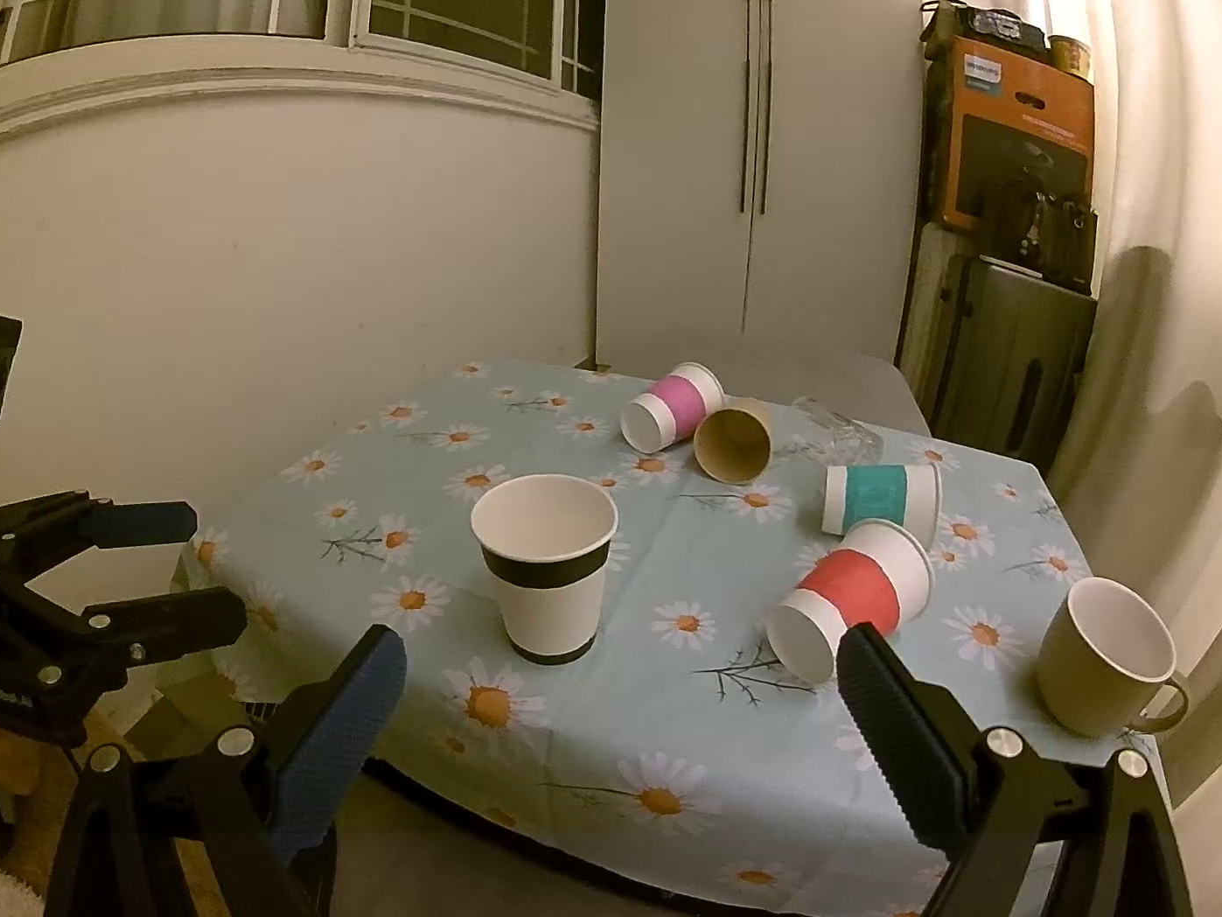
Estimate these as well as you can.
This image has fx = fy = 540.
Looking at the brown cup near x=733, y=444, would the black-and-white cup near x=543, y=531 have to come closer to the camera or go farther from it to end up there?
=> Farther
Check this for me: is the brown cup near x=733, y=444 wider than 4 cm? True or false?
=> True
Estimate the width of the black-and-white cup near x=543, y=531: is it above 11 cm? True or false?
=> False
